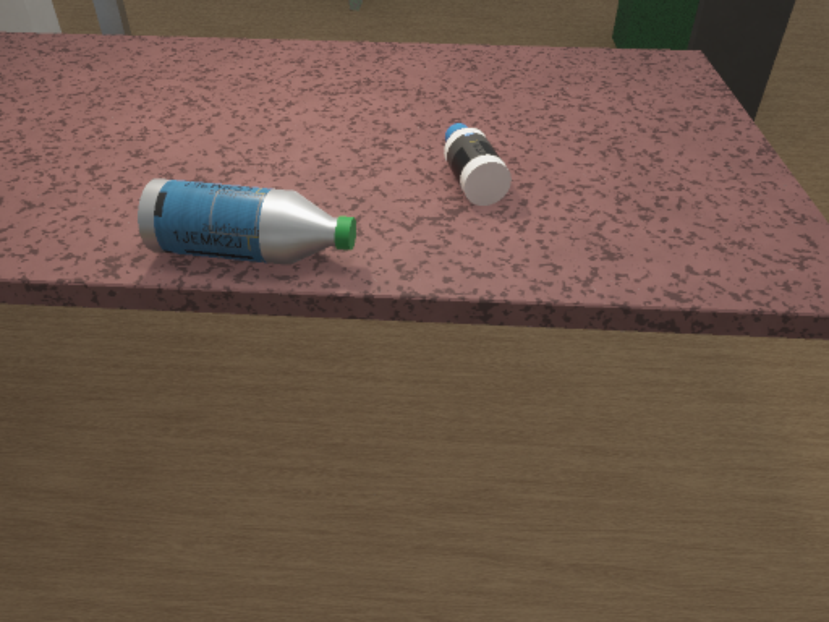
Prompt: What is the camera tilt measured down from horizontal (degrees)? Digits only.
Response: 40

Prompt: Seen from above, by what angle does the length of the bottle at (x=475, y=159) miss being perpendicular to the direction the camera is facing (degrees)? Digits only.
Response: 77

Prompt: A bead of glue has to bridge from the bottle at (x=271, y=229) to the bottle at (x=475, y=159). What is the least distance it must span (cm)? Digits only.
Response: 13

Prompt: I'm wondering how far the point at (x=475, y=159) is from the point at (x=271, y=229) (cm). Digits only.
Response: 23

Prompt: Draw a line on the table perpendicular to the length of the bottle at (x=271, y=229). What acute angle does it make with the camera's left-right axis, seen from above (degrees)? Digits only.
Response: 81

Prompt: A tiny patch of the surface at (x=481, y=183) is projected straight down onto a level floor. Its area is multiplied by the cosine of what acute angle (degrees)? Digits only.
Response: 90

